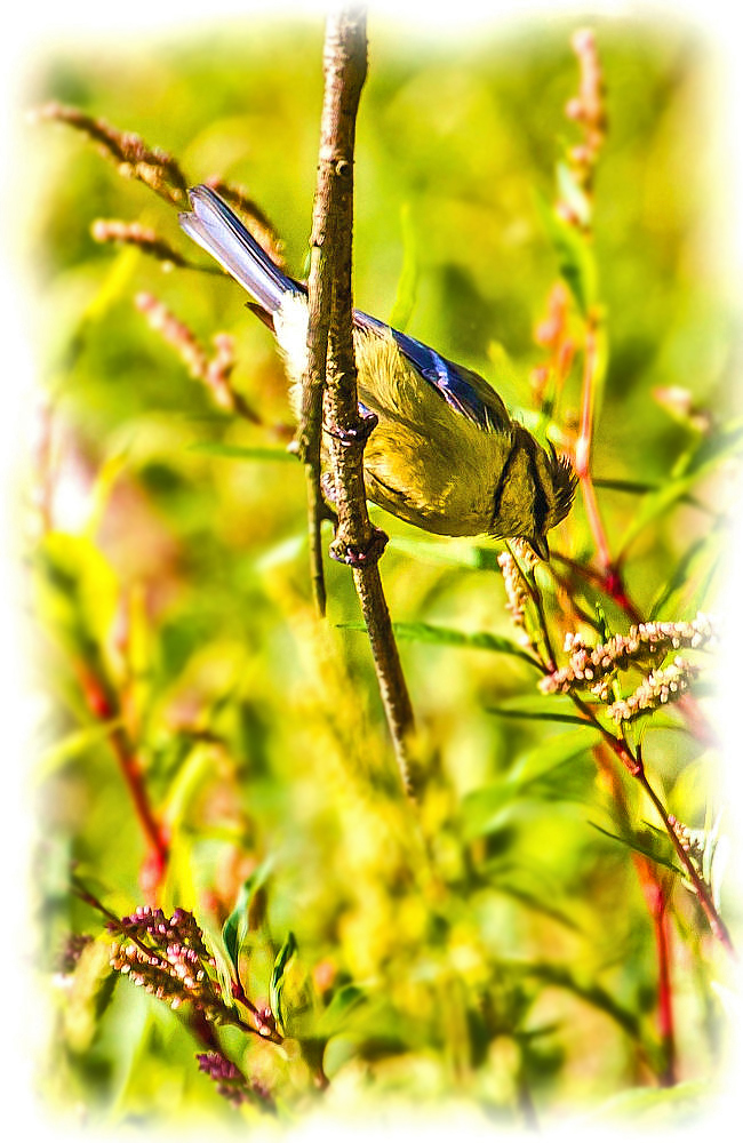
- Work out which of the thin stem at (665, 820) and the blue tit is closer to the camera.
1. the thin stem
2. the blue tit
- 1
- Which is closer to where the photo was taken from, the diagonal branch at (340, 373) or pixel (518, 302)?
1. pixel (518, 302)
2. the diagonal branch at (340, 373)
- 2
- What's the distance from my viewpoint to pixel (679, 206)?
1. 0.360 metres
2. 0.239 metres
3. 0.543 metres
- 3
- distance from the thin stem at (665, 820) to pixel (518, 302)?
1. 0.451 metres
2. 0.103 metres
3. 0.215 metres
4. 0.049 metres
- 3
